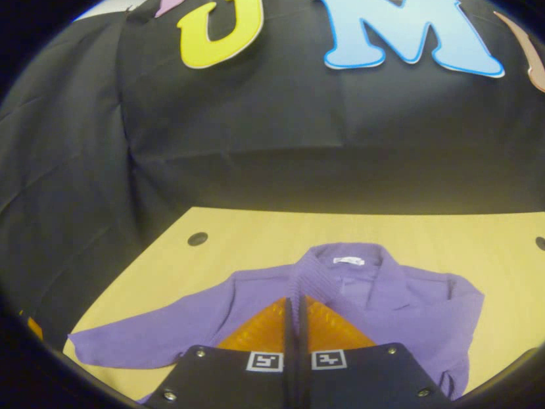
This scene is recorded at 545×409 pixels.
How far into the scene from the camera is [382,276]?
0.908 feet

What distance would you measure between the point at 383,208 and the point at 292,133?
0.879 feet

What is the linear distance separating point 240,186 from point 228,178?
0.132 ft

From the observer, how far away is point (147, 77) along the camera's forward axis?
479 millimetres

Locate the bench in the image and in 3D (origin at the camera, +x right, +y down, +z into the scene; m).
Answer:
[242,236], at (-0.069, 0.081, 0.466)

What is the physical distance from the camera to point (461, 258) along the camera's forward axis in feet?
0.820

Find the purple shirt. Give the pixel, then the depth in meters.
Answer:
[398,302], 0.233 meters

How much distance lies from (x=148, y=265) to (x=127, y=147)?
21.79 inches

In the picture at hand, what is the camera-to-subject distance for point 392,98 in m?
0.284

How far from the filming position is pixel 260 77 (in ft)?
1.223

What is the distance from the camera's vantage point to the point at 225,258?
0.409 m

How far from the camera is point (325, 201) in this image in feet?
1.518

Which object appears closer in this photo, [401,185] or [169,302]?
[169,302]

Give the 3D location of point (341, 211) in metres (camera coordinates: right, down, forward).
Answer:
(0.156, 0.018, 0.461)

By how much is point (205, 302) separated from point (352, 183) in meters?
0.380

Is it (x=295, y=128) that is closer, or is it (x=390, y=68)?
(x=390, y=68)

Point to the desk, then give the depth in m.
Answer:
(267, 229), 0.470 m

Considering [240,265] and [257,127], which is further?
[257,127]

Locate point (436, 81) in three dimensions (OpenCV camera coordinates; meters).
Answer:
(0.276, -0.246, 0.221)

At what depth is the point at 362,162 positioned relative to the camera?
1.237 ft
